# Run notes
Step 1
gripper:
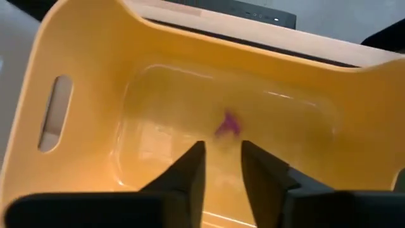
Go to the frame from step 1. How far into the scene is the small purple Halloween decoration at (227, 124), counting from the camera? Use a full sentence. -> The camera sees the small purple Halloween decoration at (227, 124) at a depth of 169mm.
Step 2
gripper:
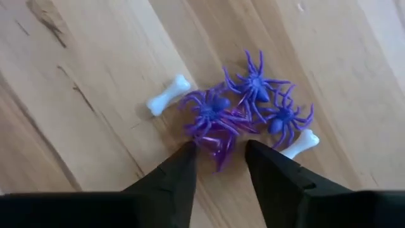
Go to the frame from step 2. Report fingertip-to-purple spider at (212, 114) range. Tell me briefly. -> The purple spider at (212, 114) lies roughly 20mm from the fingertips.
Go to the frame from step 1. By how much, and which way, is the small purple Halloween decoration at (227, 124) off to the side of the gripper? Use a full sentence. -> The left/right displacement of the small purple Halloween decoration at (227, 124) relative to the tool tip is 7mm to the right.
